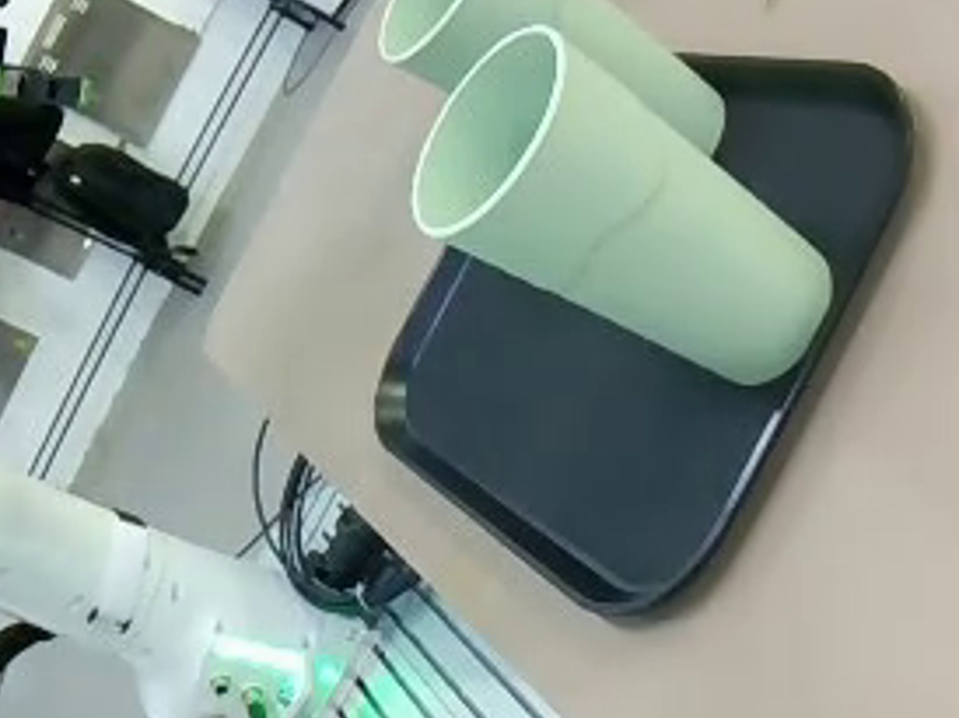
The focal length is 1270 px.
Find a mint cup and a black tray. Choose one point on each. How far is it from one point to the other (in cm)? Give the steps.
Mint cup: pixel (547, 176), depth: about 41.9 cm
Black tray: pixel (610, 457), depth: about 57.8 cm
Gap in the image plane: about 10.9 cm
Depth gap = 57.8 - 41.9 = 15.9 cm
Total distance = sqrt(gap in the image plane^2 + depth gap^2) = sqrt(10.9^2 + 15.9^2) = 19.3 cm
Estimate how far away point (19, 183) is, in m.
3.95
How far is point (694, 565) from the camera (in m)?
0.49
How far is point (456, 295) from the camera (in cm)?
76.6
